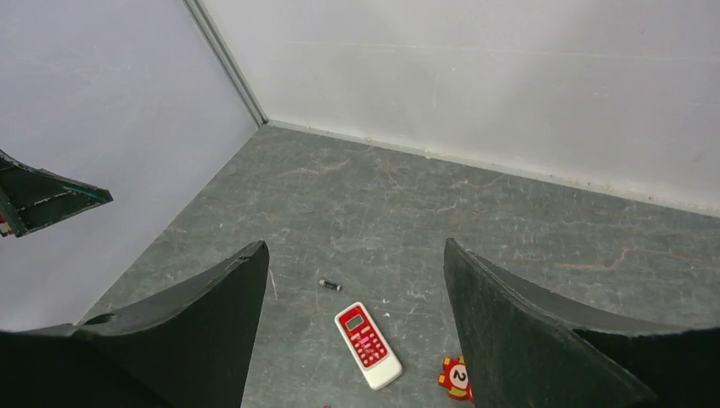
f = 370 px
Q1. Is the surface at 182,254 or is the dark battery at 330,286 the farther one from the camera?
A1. the surface at 182,254

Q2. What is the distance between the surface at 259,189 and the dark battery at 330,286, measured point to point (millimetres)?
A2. 344 millimetres

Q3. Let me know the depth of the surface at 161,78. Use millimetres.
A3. 840 millimetres

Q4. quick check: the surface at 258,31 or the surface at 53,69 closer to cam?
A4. the surface at 53,69

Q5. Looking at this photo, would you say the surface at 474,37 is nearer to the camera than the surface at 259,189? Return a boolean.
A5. true

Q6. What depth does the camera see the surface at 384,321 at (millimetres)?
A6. 591 millimetres

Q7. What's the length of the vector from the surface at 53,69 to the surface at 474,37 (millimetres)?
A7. 758 millimetres

